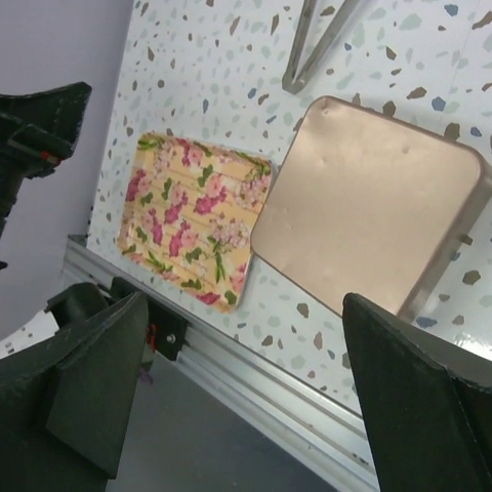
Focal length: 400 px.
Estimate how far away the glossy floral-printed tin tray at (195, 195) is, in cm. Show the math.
Physical size ≈ 21.6 cm
Edges: (173, 282), (209, 145)
Size in the image = √((209 - 173)² + (282 - 145)²) = 142 px
Depth = focal length × physical size / size in the image = 400 × 21.6 / 142 = 60.8 cm
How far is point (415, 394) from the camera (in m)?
0.083
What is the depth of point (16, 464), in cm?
6.7
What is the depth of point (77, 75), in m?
0.751
